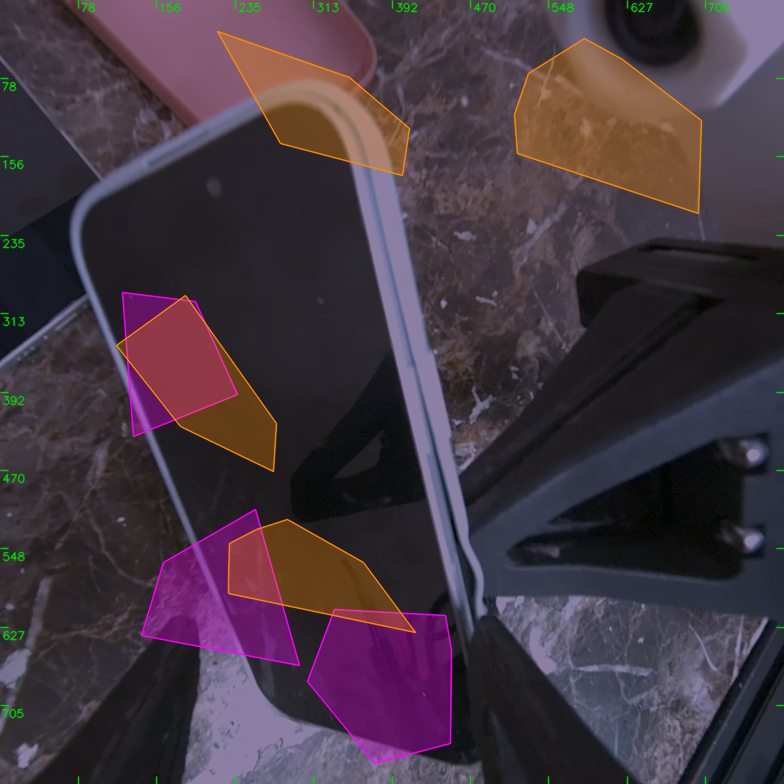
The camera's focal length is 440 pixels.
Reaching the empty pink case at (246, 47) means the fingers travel 2.8 cm left, 12.1 cm up and 13.2 cm forward.
